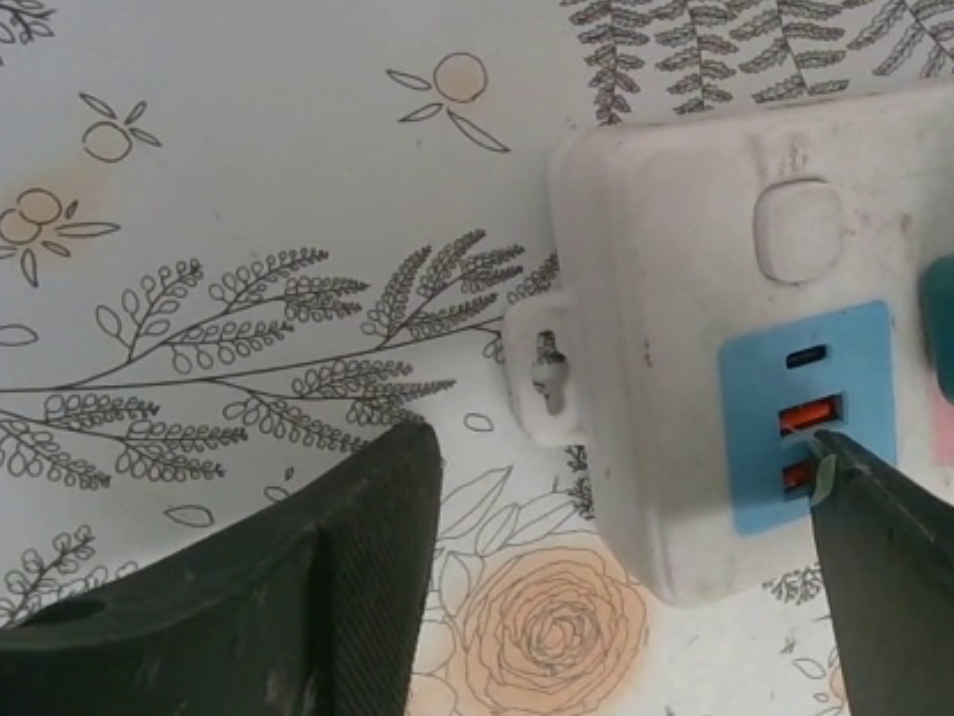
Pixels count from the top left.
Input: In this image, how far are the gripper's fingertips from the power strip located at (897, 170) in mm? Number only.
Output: 64
